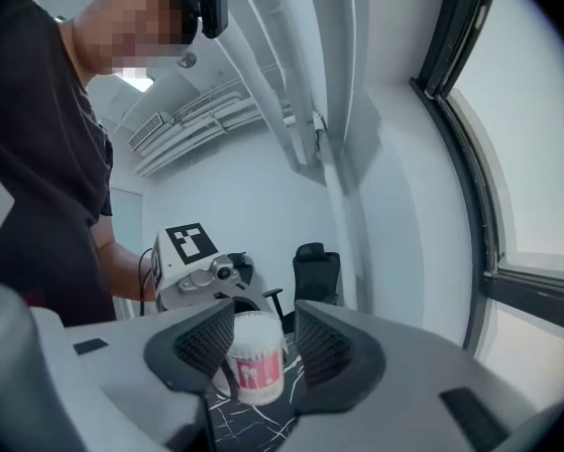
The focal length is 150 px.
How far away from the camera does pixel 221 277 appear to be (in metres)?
0.168

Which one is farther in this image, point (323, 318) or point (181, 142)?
point (181, 142)

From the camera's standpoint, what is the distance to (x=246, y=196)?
1.812 metres

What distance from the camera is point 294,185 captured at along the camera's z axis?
1.678m

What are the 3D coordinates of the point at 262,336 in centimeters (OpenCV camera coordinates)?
(-1.4, 9.1, 10.9)

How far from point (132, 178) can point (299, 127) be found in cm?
291.4

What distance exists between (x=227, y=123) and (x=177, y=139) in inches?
30.29

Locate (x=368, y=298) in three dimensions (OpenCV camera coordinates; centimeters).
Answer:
(77.5, 63.1, 120.3)

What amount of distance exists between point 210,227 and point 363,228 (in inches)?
70.05

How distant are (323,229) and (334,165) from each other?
66.6 cm

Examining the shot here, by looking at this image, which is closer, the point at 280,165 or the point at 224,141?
the point at 280,165

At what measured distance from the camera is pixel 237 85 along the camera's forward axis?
1414 millimetres

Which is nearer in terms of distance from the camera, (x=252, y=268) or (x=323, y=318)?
(x=323, y=318)

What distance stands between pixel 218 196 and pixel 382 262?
1.927 meters

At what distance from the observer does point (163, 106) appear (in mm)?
1496

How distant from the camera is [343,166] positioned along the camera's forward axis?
1.372 metres

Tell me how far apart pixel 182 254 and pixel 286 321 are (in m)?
1.345

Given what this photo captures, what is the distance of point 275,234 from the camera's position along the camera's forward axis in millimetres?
1672

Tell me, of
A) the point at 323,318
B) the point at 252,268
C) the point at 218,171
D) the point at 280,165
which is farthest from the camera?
the point at 218,171

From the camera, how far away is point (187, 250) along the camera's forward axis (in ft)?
0.491

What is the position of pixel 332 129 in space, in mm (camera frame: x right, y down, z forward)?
(421, -773, 1097)

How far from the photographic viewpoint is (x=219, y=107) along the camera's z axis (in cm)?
144.6

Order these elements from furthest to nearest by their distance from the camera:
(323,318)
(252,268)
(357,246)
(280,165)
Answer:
1. (280,165)
2. (252,268)
3. (357,246)
4. (323,318)
